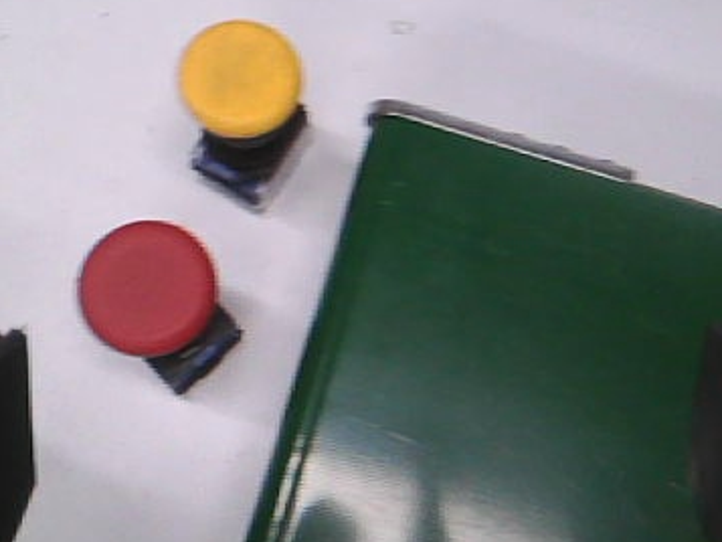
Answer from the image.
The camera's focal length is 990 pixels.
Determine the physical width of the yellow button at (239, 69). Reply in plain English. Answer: Close to 3.6 cm.
